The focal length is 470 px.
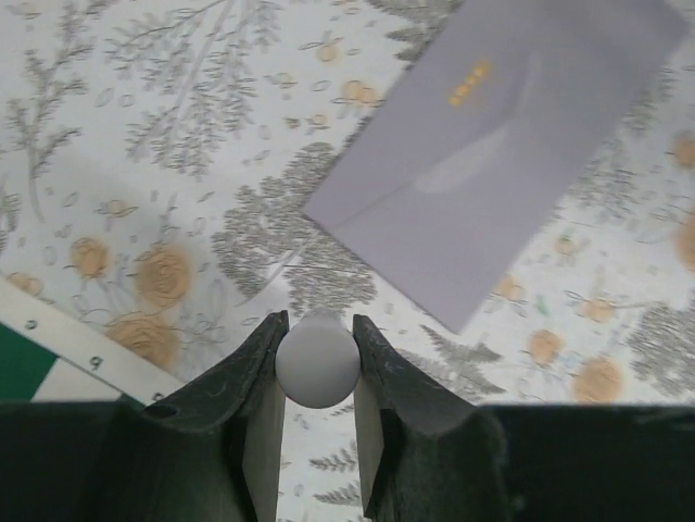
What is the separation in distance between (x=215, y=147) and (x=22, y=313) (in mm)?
131

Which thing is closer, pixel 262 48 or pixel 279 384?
pixel 279 384

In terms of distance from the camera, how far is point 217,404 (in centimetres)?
7.7

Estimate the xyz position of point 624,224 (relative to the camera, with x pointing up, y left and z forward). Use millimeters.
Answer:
(21, -157, 271)

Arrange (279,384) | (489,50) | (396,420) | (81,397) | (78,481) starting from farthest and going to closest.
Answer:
(489,50), (81,397), (279,384), (396,420), (78,481)

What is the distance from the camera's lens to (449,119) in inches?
10.09

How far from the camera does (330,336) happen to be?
0.346 feet

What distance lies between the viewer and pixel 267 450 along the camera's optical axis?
95 mm

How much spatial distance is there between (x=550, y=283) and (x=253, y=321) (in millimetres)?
166

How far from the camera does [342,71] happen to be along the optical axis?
25.0cm

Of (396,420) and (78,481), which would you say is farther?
(396,420)

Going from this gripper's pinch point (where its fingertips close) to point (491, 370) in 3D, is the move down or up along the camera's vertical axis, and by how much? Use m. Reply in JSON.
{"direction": "down", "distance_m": 0.041}

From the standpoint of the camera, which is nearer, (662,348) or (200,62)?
(200,62)

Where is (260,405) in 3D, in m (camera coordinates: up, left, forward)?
(-0.026, 0.016, 0.082)

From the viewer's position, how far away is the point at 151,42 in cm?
23.8

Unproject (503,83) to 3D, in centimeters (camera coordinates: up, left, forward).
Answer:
(9.7, -8.5, 26.0)

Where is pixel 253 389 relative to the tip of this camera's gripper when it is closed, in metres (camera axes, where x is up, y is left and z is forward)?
(-0.003, 0.008, -0.064)

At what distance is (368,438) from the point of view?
105mm

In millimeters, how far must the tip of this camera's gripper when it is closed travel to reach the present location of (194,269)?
119

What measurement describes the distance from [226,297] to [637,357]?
0.236 meters

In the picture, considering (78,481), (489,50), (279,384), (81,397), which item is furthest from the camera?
(489,50)

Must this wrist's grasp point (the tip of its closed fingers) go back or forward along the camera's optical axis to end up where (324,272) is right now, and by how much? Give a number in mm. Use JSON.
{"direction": "forward", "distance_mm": 102}

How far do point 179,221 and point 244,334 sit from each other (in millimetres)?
69

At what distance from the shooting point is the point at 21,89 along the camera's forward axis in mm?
230

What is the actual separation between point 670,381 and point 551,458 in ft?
1.001

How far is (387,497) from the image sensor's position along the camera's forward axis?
0.239 feet

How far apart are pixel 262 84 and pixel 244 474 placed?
0.218 m
